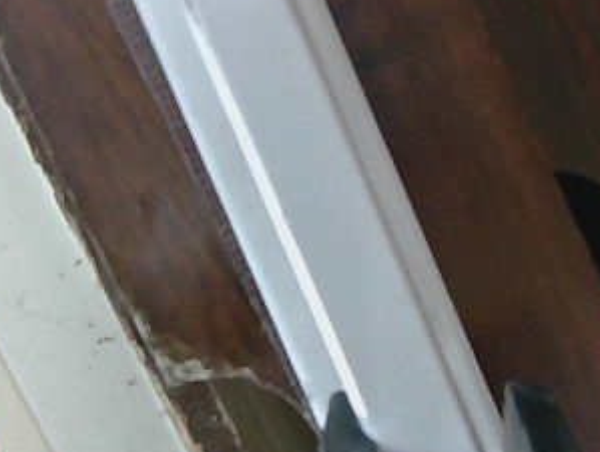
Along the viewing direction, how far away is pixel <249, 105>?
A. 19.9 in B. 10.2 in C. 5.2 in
C.
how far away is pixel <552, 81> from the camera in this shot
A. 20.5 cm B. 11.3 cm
A.
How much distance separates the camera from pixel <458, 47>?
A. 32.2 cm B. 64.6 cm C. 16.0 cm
C.
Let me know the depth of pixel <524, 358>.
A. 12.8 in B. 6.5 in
B.
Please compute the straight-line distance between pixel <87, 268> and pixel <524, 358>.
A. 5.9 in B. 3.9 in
B.
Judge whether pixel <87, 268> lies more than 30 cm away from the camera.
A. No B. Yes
A.
